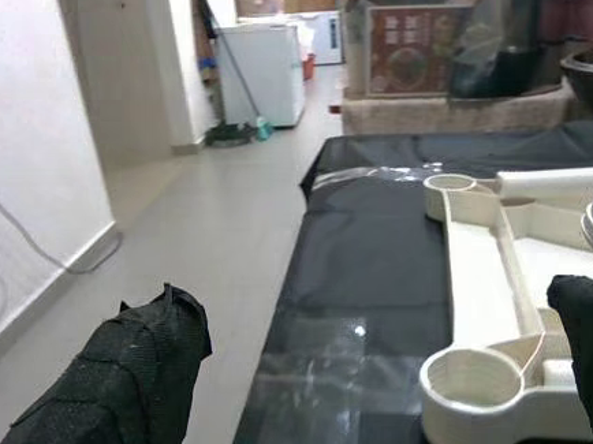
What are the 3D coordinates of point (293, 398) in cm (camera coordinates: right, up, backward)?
(-0.2, -10.8, -33.6)

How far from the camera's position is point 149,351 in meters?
0.082

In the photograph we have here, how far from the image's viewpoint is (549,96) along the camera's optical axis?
1.188m

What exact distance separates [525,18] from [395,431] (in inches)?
45.13

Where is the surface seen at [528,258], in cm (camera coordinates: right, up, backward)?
(19.1, -3.1, -44.5)

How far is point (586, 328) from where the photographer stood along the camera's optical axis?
89mm

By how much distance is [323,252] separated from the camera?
52.7 centimetres

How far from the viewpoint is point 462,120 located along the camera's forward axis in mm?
1216

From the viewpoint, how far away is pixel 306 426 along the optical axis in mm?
311

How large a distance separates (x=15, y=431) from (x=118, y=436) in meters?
0.011

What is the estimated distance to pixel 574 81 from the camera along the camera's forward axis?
0.978 m

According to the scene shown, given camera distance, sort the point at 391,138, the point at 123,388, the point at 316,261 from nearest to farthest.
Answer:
1. the point at 123,388
2. the point at 316,261
3. the point at 391,138

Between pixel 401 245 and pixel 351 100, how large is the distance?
2.674 feet

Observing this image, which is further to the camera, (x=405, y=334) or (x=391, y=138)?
(x=391, y=138)

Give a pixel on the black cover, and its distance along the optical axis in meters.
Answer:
(314,391), 0.340 meters

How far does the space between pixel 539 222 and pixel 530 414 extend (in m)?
0.250

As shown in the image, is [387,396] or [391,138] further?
[391,138]

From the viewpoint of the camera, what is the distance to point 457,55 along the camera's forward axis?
1.191 m
